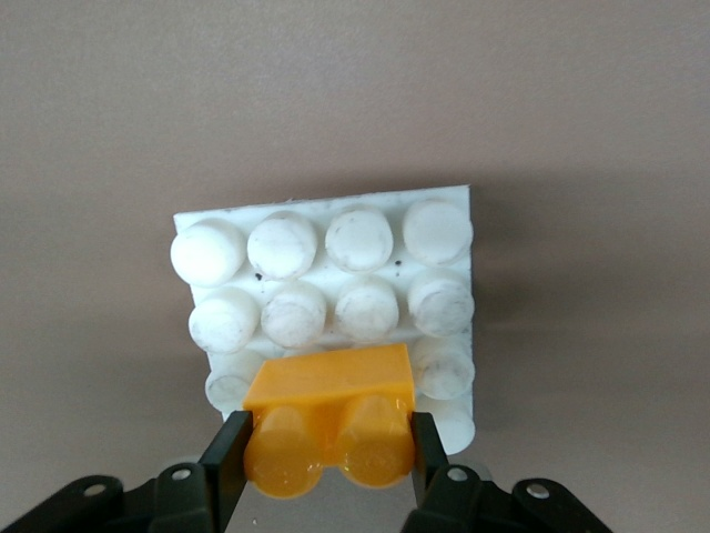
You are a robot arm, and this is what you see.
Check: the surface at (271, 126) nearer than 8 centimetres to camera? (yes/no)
no

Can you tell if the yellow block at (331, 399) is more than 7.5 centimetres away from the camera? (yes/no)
yes

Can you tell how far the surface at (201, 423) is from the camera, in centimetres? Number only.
22.8

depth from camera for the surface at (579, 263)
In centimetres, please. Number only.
19.9

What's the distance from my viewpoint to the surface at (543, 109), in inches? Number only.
7.0

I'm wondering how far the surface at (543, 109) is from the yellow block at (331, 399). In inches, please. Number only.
5.7

